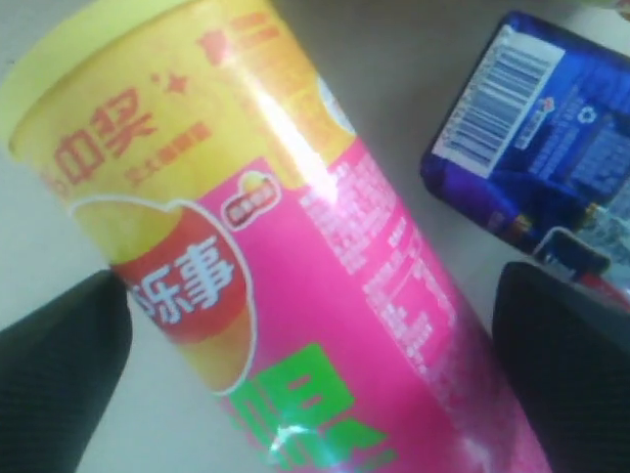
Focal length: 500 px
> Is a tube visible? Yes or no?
Yes.
